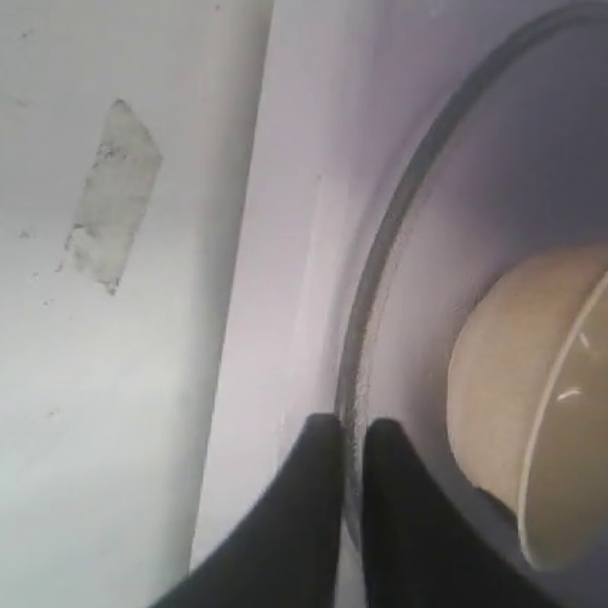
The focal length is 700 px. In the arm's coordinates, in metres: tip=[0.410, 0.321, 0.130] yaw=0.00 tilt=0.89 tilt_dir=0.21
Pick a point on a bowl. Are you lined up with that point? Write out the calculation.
Bowl: pixel (585, 388)
Going straight down, the gripper lands at: (15, 364)
Gap right in the picture: about 0.190 m
Gap up in the picture: about -0.030 m
Picture right, in the arm's axes = (cos(yaw), sin(yaw)) = (cos(0.00), sin(0.00)) = (1.000, 0.000)
Picture up, in the arm's axes = (-sin(yaw), cos(yaw)) = (0.000, 1.000)
Move = gap right * picture right + gap up * picture up = 0.190 * (1.000, 0.000) + (-0.030) * (0.000, 1.000) = (0.190, -0.030) m
Target = tip + move = (0.410, 0.321) + (0.190, -0.030) = (0.600, 0.291) m
Length of the move = sqrt(0.190^2 + (-0.030)^2) = 0.192 m
Lined up (within 0.02 m)? 0.192 >= 0.02, so no
